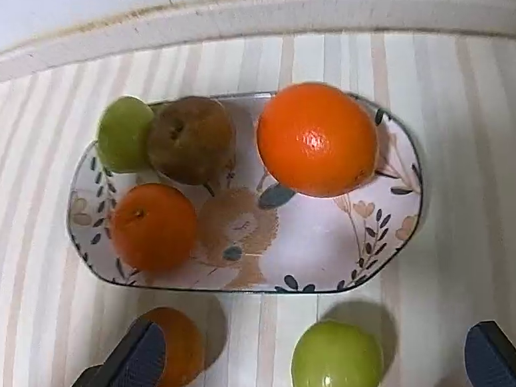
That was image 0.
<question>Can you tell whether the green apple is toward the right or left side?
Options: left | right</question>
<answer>right</answer>
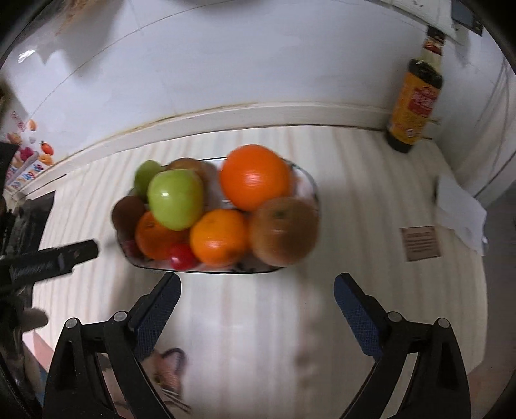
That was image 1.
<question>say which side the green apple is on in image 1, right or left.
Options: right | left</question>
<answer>left</answer>
